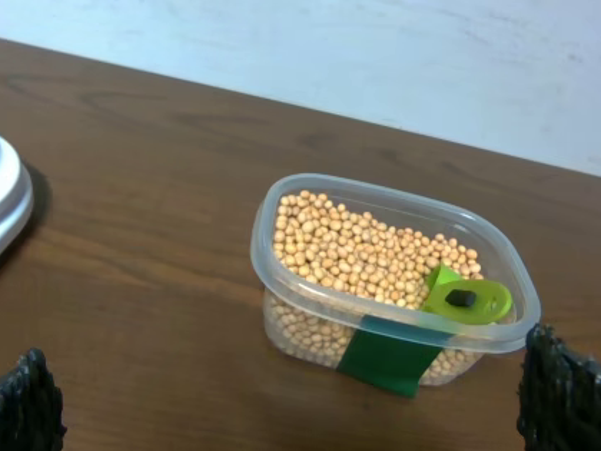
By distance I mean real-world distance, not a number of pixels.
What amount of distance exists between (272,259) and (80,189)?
20.8 cm

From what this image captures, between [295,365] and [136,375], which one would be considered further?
[295,365]

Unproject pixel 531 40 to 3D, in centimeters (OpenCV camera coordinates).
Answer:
(25.7, -20.6, 52.7)

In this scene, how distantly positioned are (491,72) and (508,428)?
1.364 feet

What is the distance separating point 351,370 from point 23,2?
551mm

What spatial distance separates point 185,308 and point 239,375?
5.8cm

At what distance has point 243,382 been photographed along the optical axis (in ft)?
0.843

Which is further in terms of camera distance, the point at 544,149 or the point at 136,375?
the point at 544,149

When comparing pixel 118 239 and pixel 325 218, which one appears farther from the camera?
pixel 118 239

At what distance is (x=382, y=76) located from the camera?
55.6 centimetres

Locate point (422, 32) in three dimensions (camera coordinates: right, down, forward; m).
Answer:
(0.136, -0.216, 0.526)

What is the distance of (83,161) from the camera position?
389 mm

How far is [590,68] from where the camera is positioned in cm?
54.2

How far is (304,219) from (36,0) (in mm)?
462

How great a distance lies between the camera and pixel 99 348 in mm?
252

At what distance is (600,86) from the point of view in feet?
1.816

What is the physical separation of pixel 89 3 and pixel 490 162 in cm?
50.9

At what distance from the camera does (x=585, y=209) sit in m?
0.537

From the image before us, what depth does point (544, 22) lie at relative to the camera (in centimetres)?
51.5

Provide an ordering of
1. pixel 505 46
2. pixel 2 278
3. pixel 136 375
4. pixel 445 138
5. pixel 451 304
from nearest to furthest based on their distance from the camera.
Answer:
pixel 451 304 < pixel 136 375 < pixel 2 278 < pixel 505 46 < pixel 445 138

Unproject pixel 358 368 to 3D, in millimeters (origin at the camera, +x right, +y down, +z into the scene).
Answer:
(33, 82, 266)

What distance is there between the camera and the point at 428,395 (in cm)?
28.0

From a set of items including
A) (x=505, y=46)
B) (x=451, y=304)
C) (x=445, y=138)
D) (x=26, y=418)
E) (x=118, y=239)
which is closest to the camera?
(x=26, y=418)
